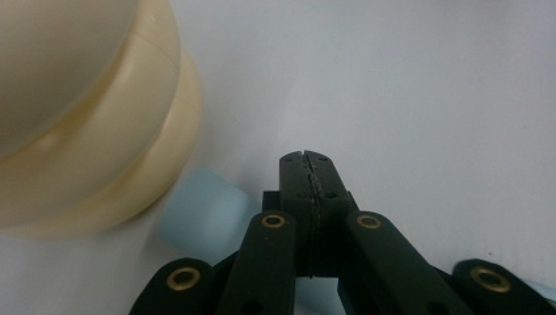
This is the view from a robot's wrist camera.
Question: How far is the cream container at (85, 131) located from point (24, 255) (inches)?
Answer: about 3.5 in

